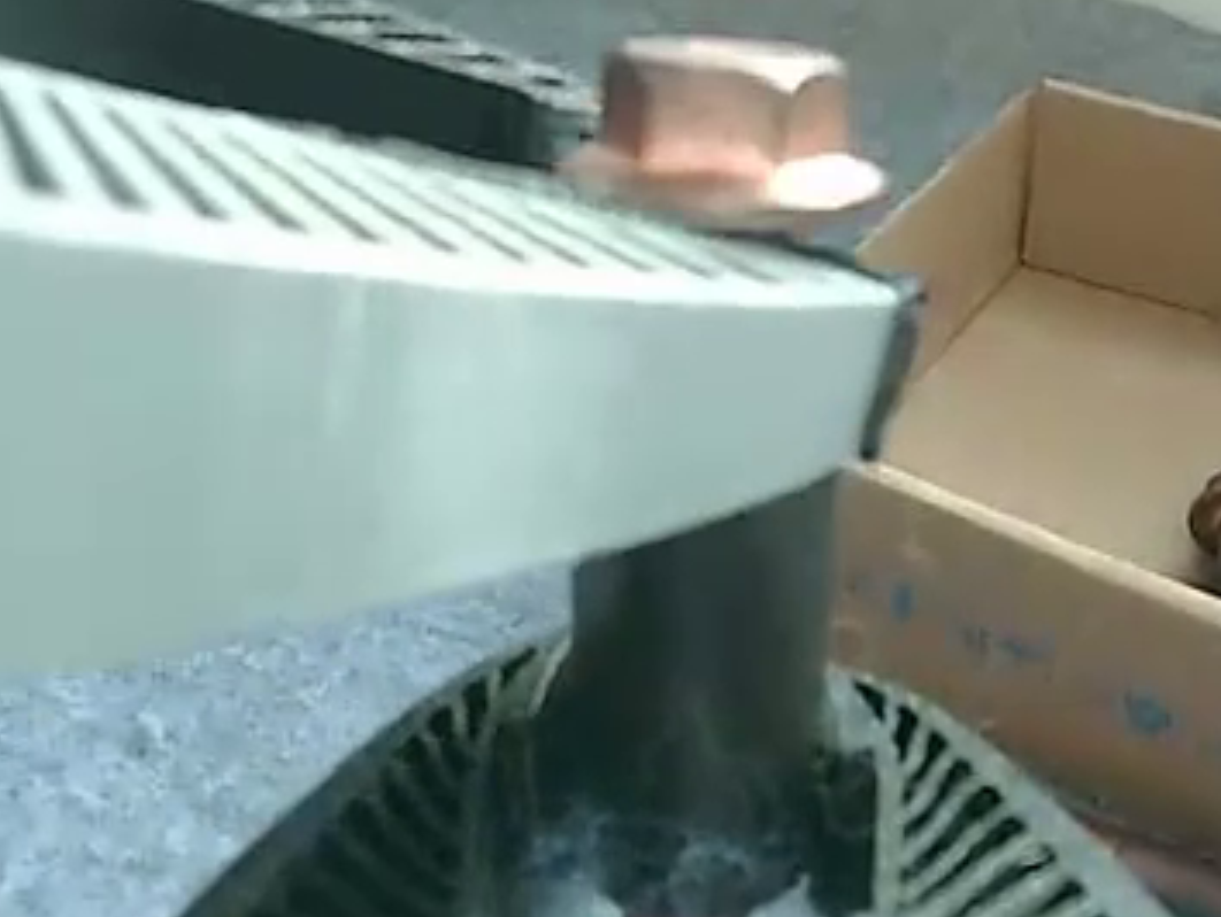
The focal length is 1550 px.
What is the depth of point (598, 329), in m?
0.068
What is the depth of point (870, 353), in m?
0.089
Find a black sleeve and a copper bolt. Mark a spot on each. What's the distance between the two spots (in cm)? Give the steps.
Black sleeve: pixel (677, 663), depth ≈ 10.3 cm
Copper bolt: pixel (719, 132), depth ≈ 9.6 cm
Gap in the image plane ≈ 3.4 cm
Depth gap = 10.3 − 9.6 = 0.7 cm
Total distance = √(gap in the image plane² + depth gap²) = √(3.4² + 0.7²) = 3.5 cm
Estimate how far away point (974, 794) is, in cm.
10.4
